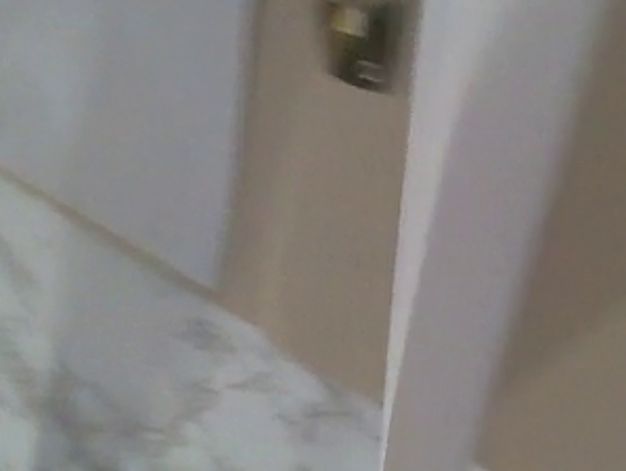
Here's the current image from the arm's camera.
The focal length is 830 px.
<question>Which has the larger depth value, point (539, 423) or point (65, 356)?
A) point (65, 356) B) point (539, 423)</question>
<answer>A)</answer>
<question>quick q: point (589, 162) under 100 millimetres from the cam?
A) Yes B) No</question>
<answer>B)</answer>
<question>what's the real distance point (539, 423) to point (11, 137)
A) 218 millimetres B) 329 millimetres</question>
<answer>B)</answer>
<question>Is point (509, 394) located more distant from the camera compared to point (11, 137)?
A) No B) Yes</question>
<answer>A)</answer>
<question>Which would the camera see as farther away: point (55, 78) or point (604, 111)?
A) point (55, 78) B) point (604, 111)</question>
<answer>A)</answer>
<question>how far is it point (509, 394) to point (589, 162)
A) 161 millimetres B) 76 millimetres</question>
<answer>B)</answer>
